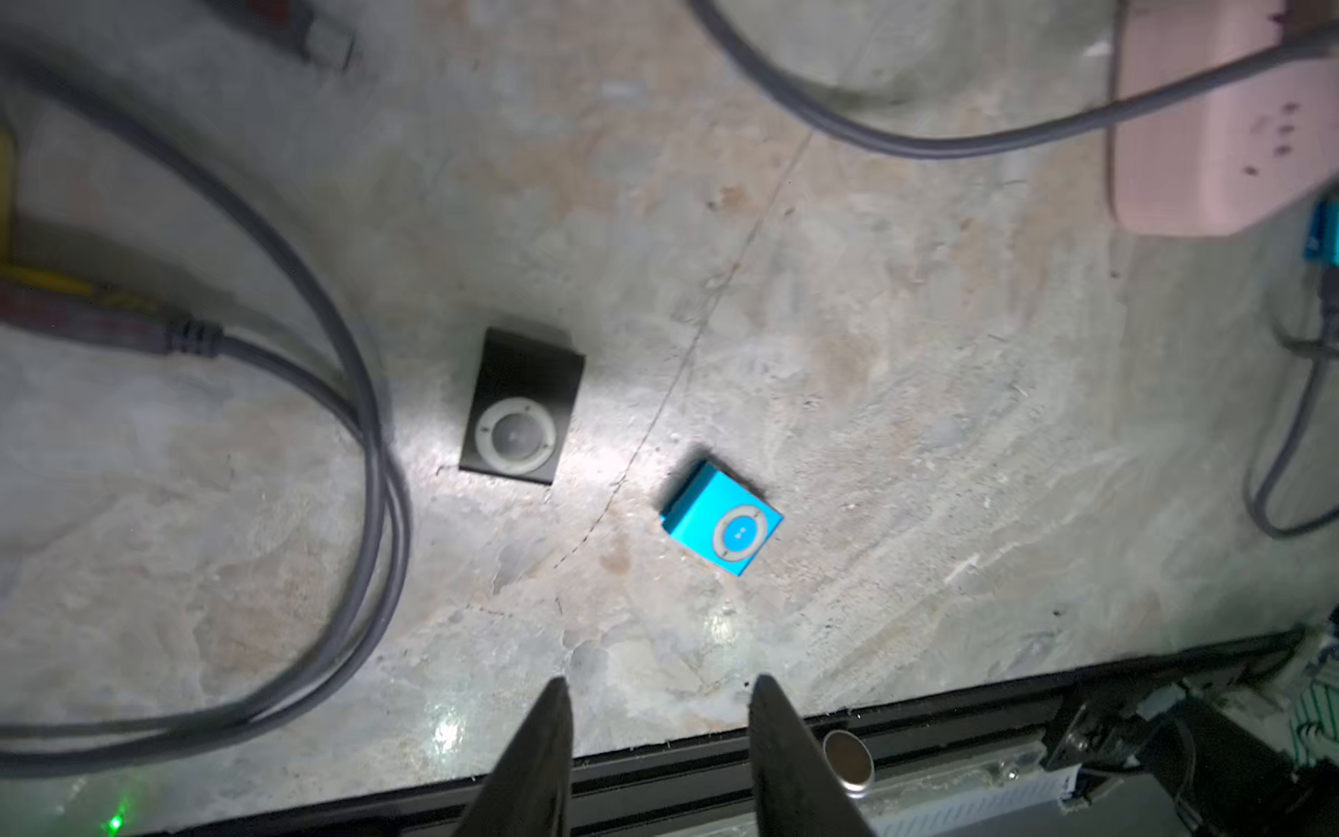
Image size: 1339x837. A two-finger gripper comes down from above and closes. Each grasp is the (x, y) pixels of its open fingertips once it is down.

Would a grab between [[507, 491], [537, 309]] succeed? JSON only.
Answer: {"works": true}

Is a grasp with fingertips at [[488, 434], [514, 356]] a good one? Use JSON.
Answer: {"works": false, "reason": "too_narrow"}

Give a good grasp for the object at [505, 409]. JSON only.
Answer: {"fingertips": [[431, 384], [600, 425]]}

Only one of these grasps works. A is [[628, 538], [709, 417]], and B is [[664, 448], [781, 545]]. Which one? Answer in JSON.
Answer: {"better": "B", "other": "slips"}

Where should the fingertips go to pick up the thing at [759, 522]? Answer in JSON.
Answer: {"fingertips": [[679, 566], [761, 458]]}

